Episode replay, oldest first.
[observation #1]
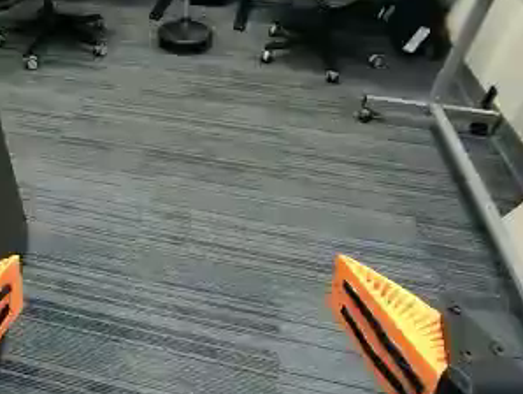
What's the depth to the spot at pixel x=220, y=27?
8.5 ft
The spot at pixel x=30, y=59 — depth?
6.3 ft
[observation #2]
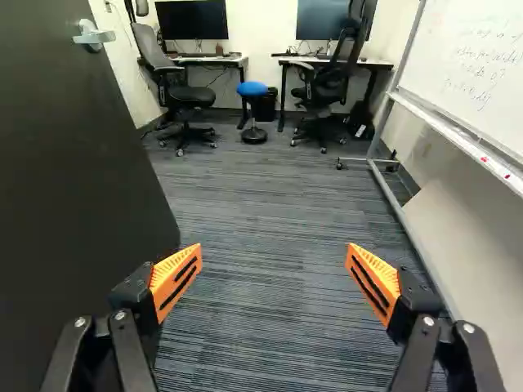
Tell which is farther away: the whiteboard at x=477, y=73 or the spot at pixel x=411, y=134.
The spot at pixel x=411, y=134
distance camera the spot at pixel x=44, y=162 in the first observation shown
4.8 ft
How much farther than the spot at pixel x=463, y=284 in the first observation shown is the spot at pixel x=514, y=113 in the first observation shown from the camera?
1.7 ft
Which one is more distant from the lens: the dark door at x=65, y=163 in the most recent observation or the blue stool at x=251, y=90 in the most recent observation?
The blue stool
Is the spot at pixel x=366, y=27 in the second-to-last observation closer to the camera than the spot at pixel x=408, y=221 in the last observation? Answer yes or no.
No
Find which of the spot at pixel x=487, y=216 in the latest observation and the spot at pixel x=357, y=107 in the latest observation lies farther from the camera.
The spot at pixel x=357, y=107 in the latest observation
